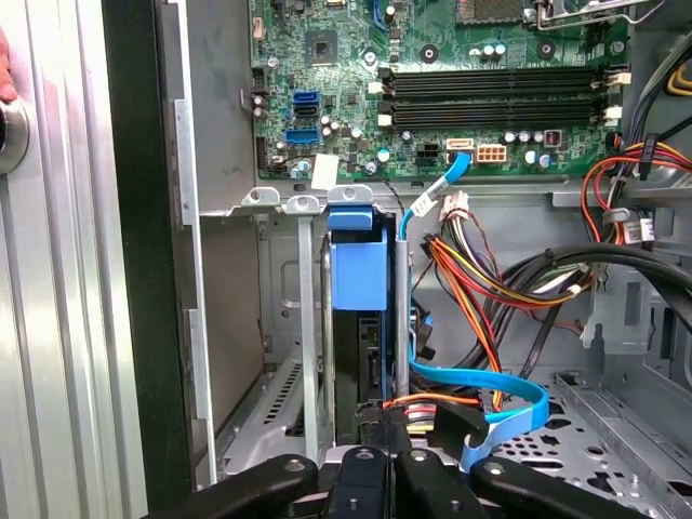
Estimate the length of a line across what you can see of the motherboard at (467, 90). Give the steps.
True size ≈ 23.6 cm
Endpoints: (253, 90), (621, 90)
Size in pixels = 621 − 253 = 368 px
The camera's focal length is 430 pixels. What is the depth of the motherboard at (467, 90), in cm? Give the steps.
Distance from the camera = focal length × true size ÷ size in pixels = 430 × 23.6 ÷ 368 = 27.6 cm
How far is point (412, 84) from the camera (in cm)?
28.2
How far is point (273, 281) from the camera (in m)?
0.33
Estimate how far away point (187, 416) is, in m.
0.16
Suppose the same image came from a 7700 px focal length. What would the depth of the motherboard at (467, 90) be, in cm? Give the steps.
Distance from the camera = focal length × true size ÷ size in pixels = 7700 × 23.6 ÷ 368 = 493.8 cm
